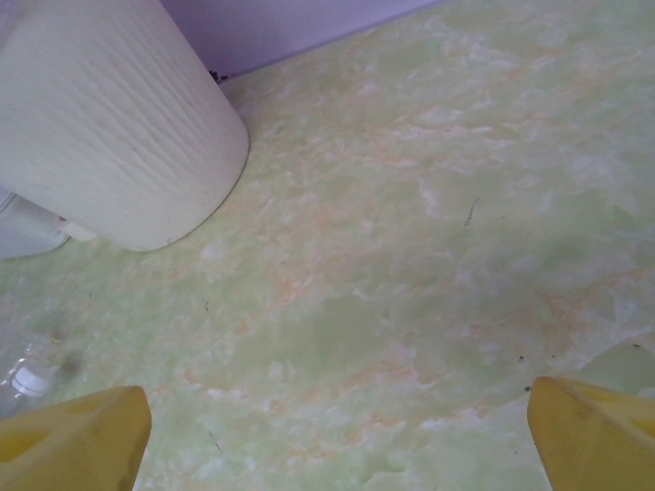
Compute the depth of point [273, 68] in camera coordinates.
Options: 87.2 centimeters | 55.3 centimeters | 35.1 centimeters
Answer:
55.3 centimeters
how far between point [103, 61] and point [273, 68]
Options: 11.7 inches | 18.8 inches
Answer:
11.7 inches
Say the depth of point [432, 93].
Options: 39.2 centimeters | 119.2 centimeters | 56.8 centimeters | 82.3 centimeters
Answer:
39.2 centimeters
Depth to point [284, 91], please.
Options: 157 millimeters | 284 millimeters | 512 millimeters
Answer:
512 millimeters
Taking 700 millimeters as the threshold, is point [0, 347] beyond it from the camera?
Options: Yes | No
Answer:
No
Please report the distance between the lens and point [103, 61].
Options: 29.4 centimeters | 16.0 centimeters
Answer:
29.4 centimeters
